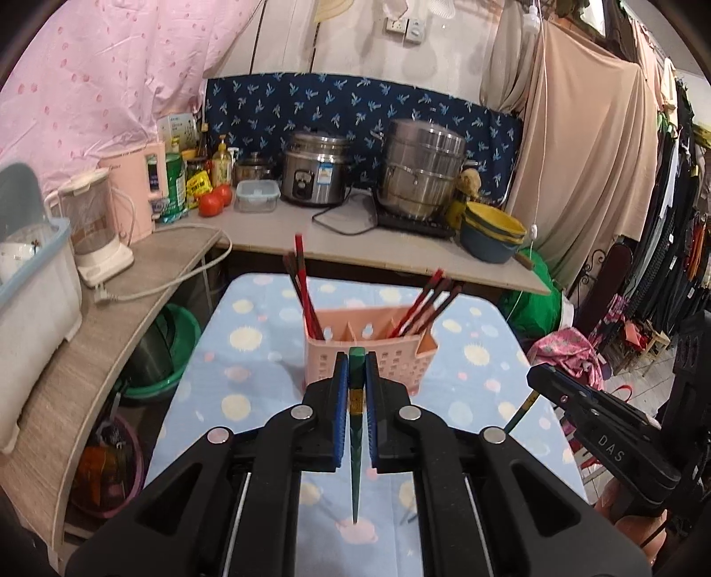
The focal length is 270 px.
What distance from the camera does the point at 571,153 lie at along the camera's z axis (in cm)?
83.6

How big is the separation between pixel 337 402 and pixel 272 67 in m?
1.38

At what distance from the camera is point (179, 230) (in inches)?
24.33

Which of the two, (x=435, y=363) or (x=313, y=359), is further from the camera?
(x=435, y=363)

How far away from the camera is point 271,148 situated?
3.529 feet

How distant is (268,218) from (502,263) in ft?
2.65

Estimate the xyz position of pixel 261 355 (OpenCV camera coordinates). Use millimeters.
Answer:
(-162, 116, 440)

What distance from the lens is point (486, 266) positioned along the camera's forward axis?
2.673 ft

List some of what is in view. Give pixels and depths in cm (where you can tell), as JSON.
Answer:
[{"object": "green chopstick", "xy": [356, 444]}, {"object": "blue cloth", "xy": [249, 373], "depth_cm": 40.6}, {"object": "pink holder", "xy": [400, 362], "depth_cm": 35.1}]

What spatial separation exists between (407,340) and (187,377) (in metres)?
0.35

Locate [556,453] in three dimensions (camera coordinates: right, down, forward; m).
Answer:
(0.358, 0.296, 0.320)

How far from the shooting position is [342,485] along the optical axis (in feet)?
0.93

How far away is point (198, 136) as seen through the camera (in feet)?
3.02

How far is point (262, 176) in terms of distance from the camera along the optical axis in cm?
99.3

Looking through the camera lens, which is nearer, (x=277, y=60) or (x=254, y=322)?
(x=254, y=322)

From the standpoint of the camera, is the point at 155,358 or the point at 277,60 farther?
the point at 277,60

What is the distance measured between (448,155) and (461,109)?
1.487 feet

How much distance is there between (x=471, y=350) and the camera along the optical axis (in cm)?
52.5
